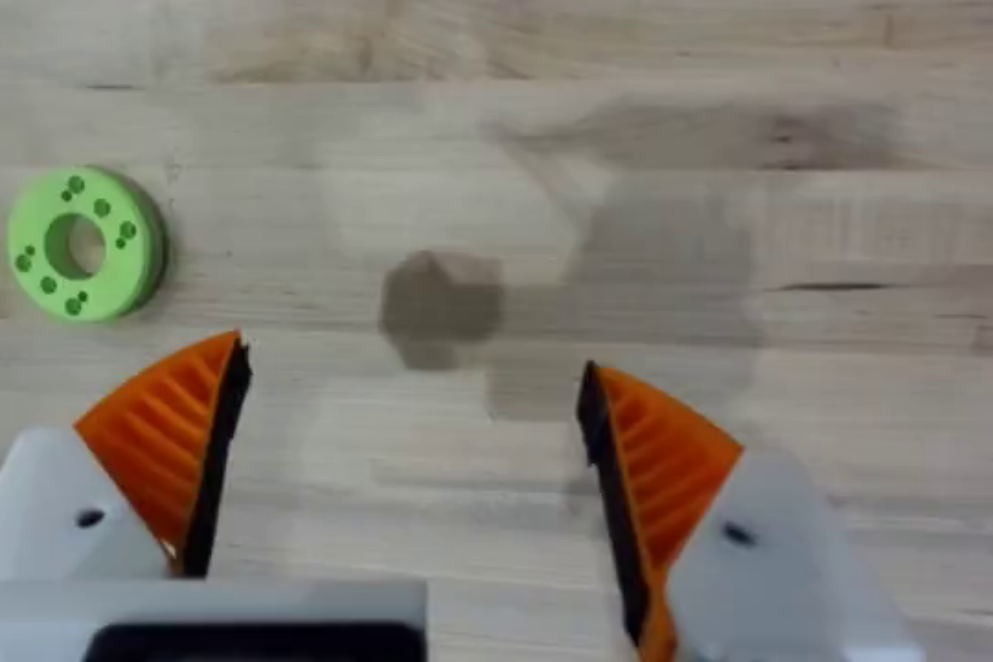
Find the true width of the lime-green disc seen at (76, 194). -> Approximately 9 cm.
